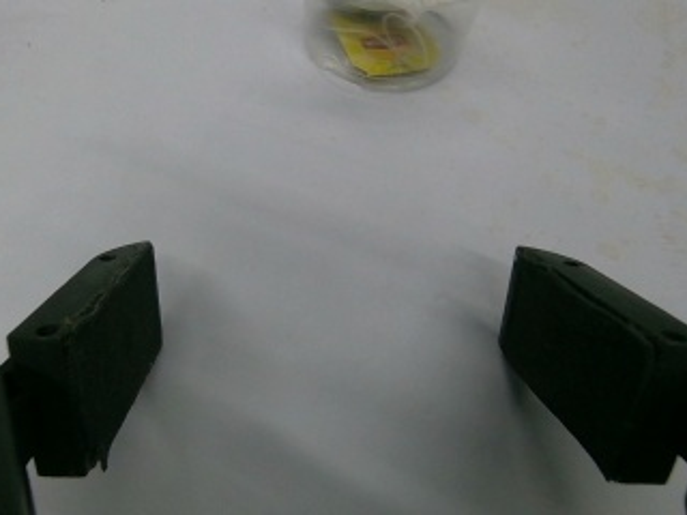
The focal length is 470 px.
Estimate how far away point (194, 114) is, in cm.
13.4
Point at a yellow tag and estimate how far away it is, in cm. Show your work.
Location: (387, 48)
Edge pixels: (342, 43), (434, 43)
Apparent size = 434 - 342 = 92 px
Actual size ≈ 3.0 cm
Distance from the camera = focal length × actual size / apparent size = 470 × 3.0 / 92 = 15.3 cm
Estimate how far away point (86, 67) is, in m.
0.142
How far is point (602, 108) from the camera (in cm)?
13.7
